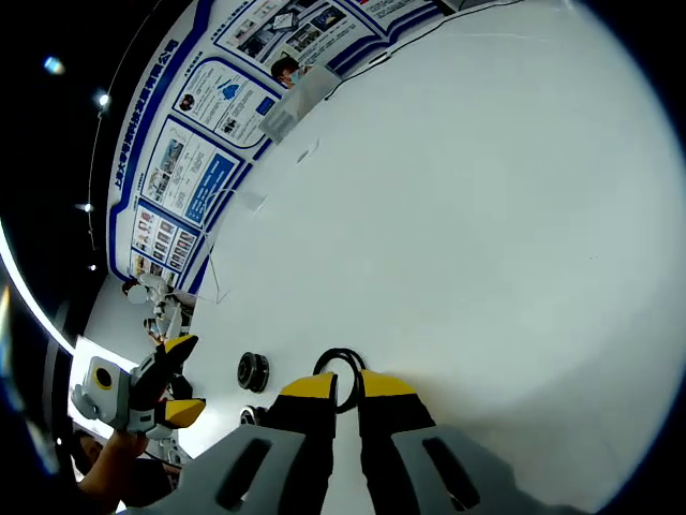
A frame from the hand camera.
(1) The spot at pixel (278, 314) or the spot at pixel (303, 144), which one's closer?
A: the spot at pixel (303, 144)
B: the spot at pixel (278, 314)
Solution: B
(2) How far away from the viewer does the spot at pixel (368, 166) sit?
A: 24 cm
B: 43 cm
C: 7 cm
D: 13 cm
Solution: A
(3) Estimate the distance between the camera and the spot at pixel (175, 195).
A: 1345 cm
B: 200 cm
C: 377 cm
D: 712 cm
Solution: B
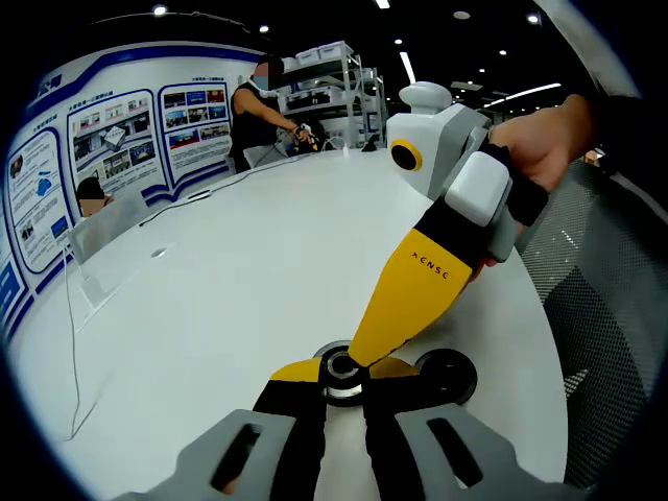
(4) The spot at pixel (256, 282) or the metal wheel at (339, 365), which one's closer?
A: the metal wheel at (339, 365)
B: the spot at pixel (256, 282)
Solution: A
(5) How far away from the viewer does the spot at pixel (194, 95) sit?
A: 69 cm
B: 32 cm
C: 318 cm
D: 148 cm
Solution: D
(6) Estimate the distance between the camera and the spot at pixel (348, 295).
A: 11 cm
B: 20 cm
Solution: B
